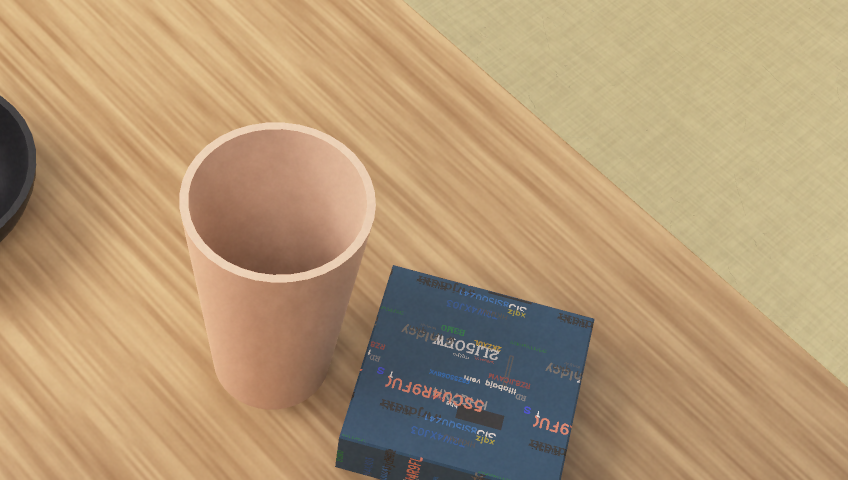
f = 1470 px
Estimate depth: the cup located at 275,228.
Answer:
0.56 metres.
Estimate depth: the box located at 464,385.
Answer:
0.56 metres.
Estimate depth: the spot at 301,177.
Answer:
0.53 metres.
